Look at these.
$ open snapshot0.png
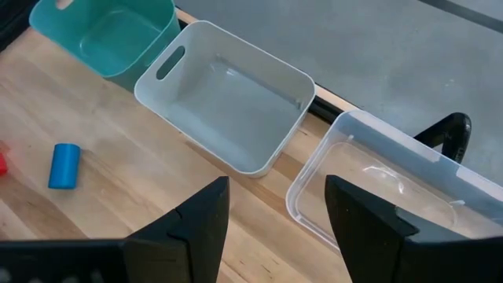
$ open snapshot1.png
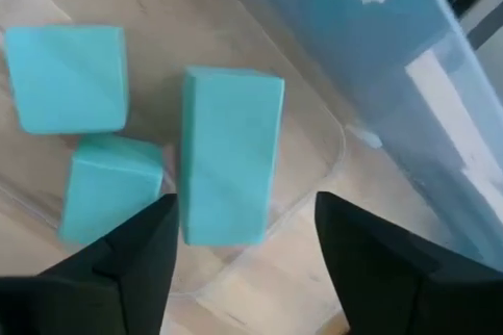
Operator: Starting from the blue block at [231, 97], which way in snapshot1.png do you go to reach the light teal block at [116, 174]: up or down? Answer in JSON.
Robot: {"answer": "down"}
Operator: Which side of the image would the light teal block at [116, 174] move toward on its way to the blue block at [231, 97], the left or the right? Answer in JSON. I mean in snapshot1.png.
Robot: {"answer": "right"}
